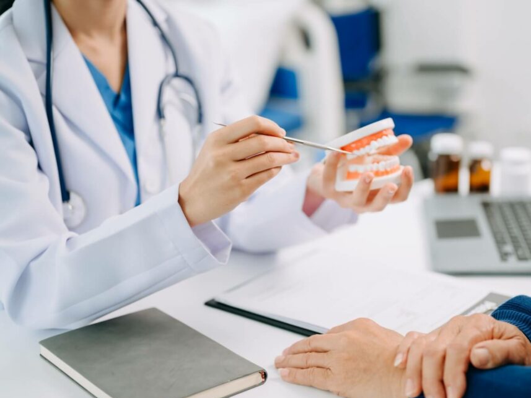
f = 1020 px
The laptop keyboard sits 125 centimetres from the camera.
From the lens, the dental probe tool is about 100 centimetres away.
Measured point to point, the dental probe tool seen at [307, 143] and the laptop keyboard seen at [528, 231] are 37 centimetres apart.
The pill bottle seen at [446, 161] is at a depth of 139 centimetres.
